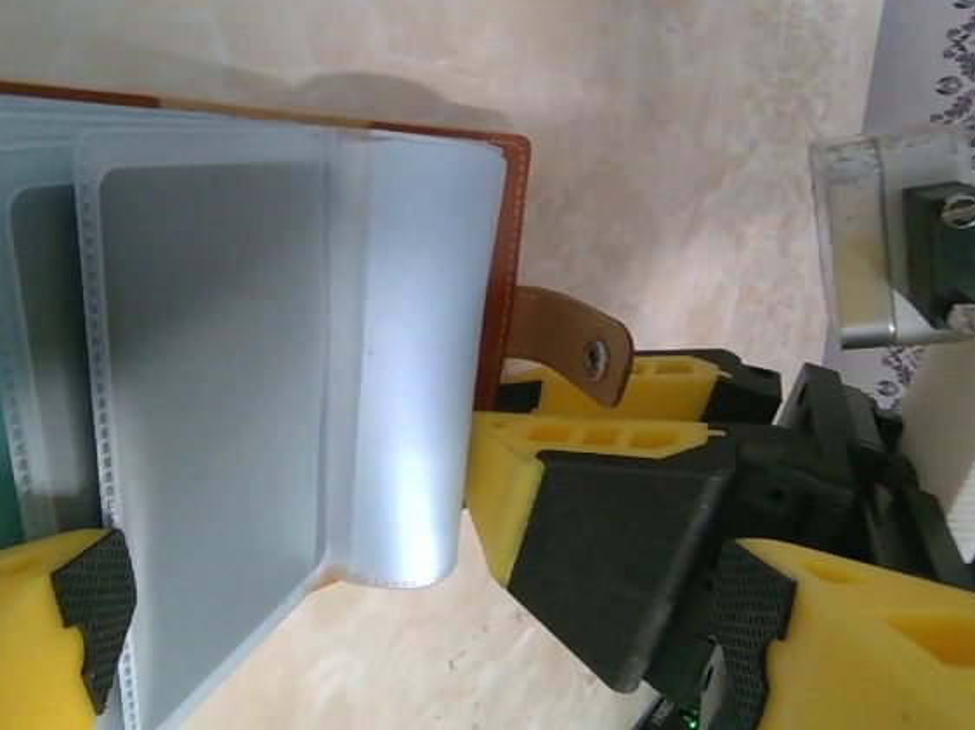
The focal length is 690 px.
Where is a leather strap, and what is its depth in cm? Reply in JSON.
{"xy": [559, 332], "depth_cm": 17.7}
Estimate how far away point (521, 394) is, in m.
0.195
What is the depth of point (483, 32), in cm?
16.8
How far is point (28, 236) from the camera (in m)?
0.081
